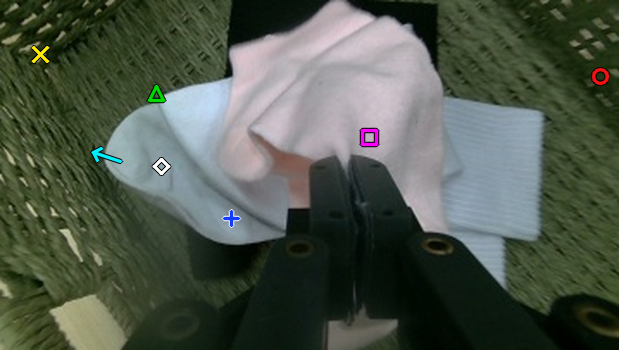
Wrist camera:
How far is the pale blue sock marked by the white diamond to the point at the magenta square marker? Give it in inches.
Roughly 4.9 inches.
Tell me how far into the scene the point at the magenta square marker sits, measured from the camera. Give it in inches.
Roughly 5.0 inches.
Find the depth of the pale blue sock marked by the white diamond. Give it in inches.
Roughly 7.9 inches.
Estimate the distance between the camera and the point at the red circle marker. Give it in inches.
Roughly 7.7 inches.
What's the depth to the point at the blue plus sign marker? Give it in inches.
Roughly 7.6 inches.
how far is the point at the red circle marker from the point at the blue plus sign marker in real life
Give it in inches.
Roughly 8.2 inches.
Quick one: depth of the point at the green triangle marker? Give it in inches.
Roughly 8.7 inches.
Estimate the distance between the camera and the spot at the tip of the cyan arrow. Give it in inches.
Roughly 8.6 inches.
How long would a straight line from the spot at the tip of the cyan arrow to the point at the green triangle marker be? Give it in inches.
Roughly 2.0 inches.
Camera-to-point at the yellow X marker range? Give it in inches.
Roughly 8.5 inches.
